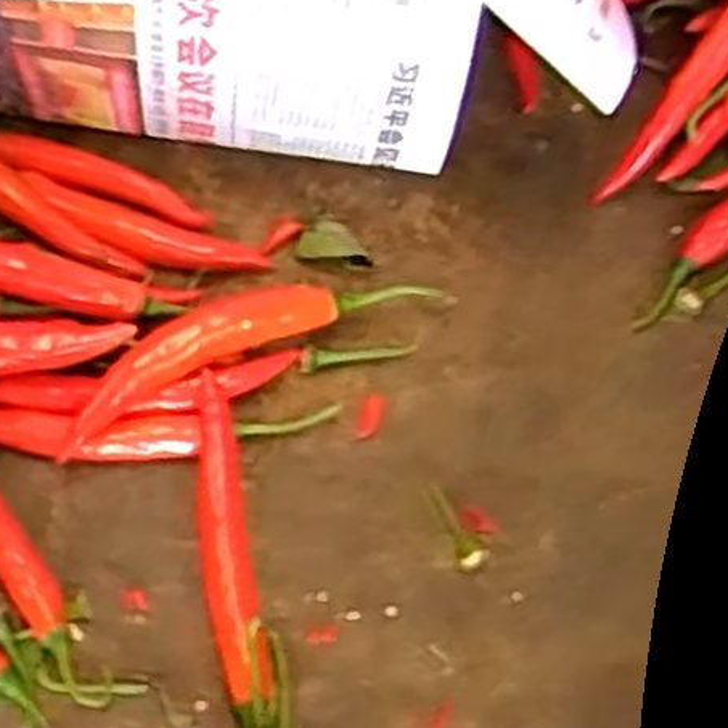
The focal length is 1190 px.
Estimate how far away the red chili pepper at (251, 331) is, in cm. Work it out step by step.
Endpoints: (58, 455), (435, 289)
Real size ≈ 18.6 cm
Apparent size = √((435 − 58)² + (455 − 289)²) = 412 px
Depth = focal length × real size / apparent size = 1190 × 18.6 / 412 = 53.7 cm
